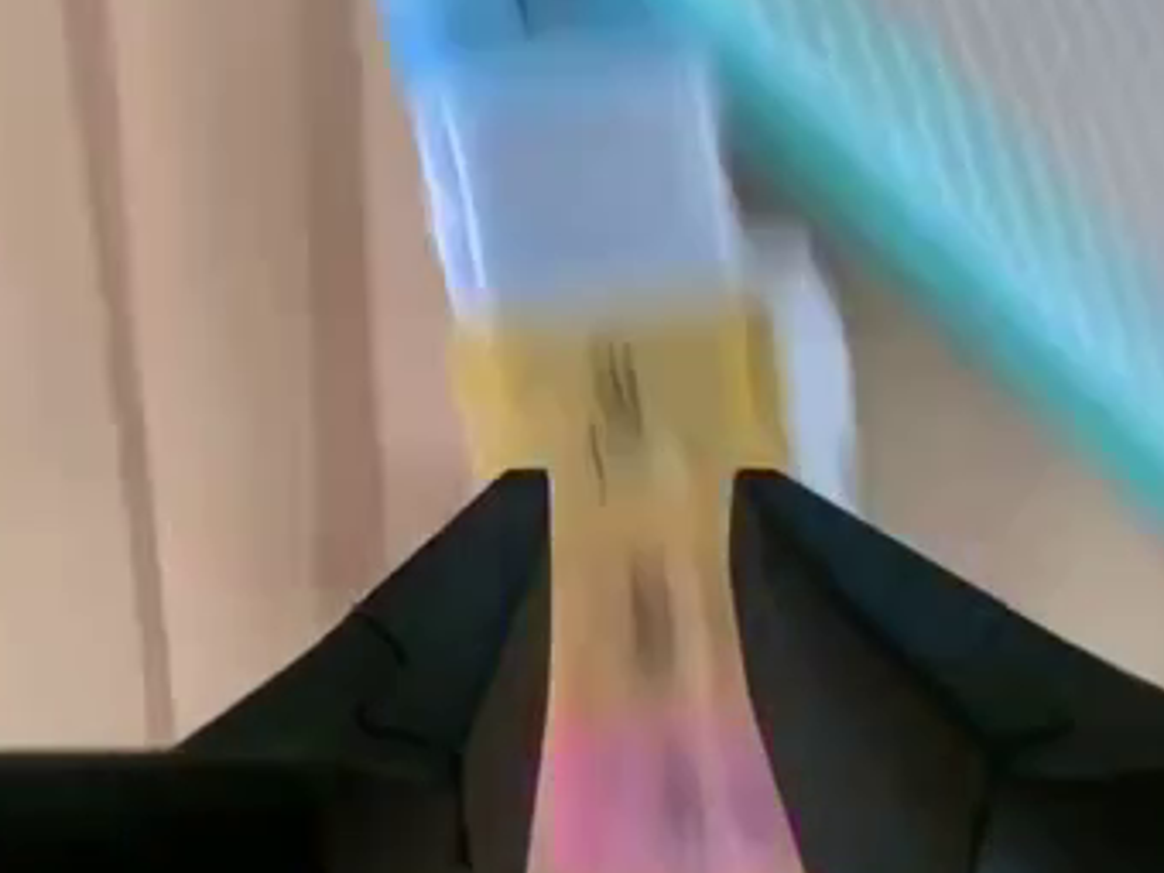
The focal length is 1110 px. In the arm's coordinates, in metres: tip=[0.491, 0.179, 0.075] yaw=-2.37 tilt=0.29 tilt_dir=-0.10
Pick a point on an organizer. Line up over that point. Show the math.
Organizer: pixel (607, 402)
Spot straight below the gripper: (693, 422)
Offset right in the image ≈ -0.012 m
Offset up in the image ≈ 0.003 m
Image right, in the arm's axes = (cos(yaw), sin(yaw)) = (cos(-2.37), sin(-2.37)) = (-0.717, -0.697)
Image up, in the arm's axes = (-sin(yaw), cos(yaw)) = (0.697, -0.717)
Move = offset right * image right + offset up * image up = -0.012 * (-0.717, -0.697) + 0.003 * (0.697, -0.717) = (0.011, 0.006) m
New position = tip + move = (0.491, 0.179) + (0.011, 0.006) = (0.502, 0.185) m
Distance to move = sqrt(0.011^2 + 0.006^2) = 0.013 m
Already lined up (within 0.02 m)? 0.013 < 0.02, so yes
